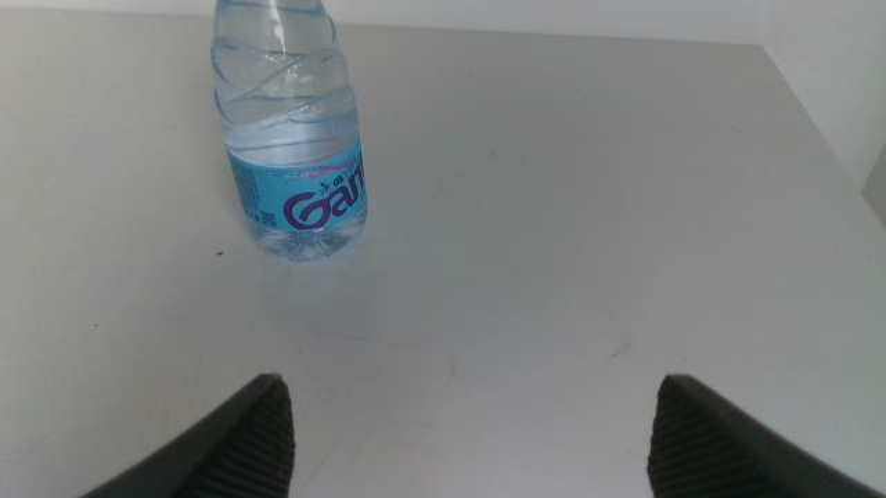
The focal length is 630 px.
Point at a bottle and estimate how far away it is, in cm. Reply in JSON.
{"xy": [284, 91], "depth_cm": 27.4}
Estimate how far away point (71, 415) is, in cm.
26.4
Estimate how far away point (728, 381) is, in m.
0.284
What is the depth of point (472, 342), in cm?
29.9
